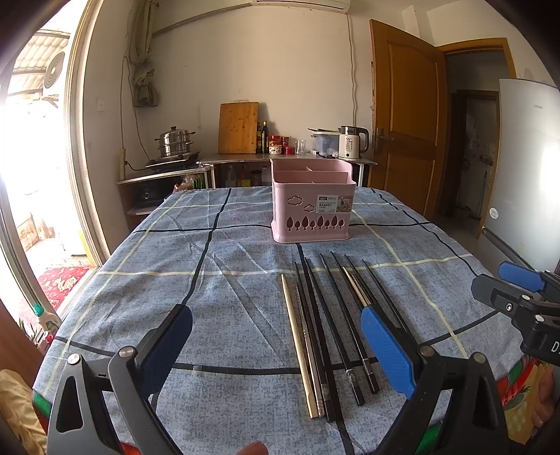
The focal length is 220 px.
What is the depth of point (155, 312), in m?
0.233
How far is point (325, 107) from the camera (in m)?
1.500
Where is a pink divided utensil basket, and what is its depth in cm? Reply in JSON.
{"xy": [312, 190], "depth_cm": 35.0}
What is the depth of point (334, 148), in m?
1.462
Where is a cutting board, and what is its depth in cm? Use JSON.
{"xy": [238, 117], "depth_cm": 147.4}
